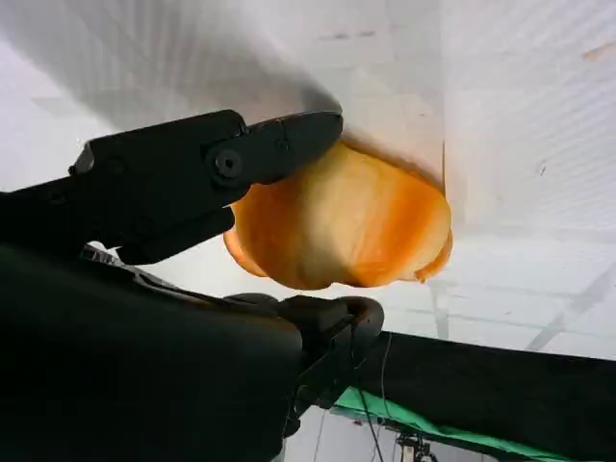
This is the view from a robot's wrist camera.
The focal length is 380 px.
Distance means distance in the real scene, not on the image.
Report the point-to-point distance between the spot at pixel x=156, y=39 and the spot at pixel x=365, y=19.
67 mm
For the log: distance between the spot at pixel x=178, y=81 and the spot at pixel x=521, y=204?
140 mm
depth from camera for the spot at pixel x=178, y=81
133 mm
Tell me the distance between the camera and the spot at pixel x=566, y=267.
193 mm
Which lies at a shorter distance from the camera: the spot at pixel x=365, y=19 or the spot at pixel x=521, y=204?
the spot at pixel x=365, y=19
